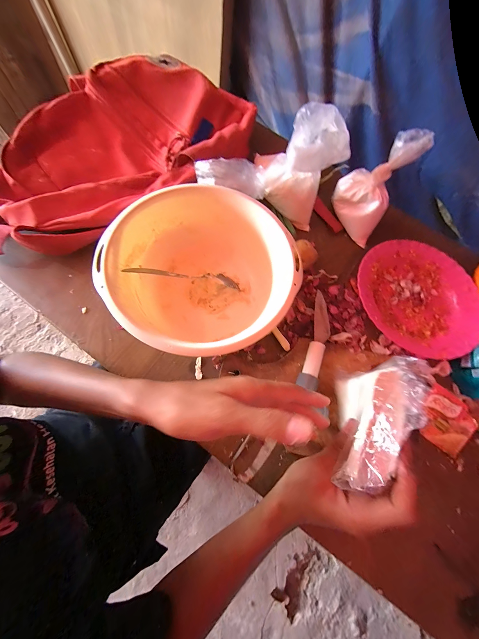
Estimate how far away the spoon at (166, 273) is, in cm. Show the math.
Edge pixels: (122, 269), (239, 287)
Actual span across the view ≈ 17.7 cm
Span in pixels = sqrt((239 - 122)^2 + (287 - 269)^2) = 118 px
Focal length ≈ 220 px
Depth = focal length * actual span / span in pixels = 220 * 17.7 / 118 = 33.0 cm
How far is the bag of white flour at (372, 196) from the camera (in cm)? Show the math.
Edge pixels: (424, 129), (350, 238)
Actual span across the view ≈ 22.7 cm
Span in pixels = sqrt((424 - 350)^2 + (238 - 129)^2) = 132 px
Depth = focal length * actual span / span in pixels = 220 * 22.7 / 132 = 37.8 cm
